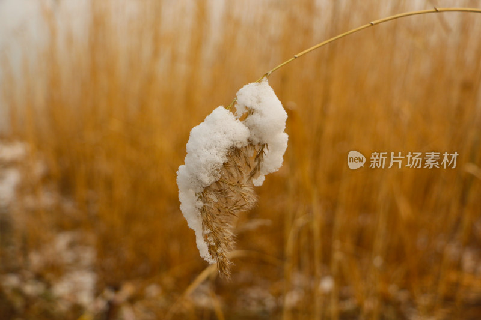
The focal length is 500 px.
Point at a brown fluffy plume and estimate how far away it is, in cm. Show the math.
Pixel: (229, 202)
Edge pixels: (219, 272), (249, 144)
Size in the image = √((249 - 219)² + (272 - 144)²) = 131 px
Physical size ≈ 11.6 cm
Distance = focal length × physical size / size in the image = 500 × 11.6 / 131 = 44.3 cm
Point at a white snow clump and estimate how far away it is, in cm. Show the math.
Pixel: (225, 139)
Edge pixels: (182, 211), (272, 90)
Size in the image = √((272 - 182)² + (211 - 90)²) = 151 px
Physical size ≈ 12.9 cm
Distance = focal length × physical size / size in the image = 500 × 12.9 / 151 = 42.7 cm
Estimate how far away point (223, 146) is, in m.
0.42
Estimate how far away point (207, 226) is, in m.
0.43
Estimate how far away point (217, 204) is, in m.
0.45
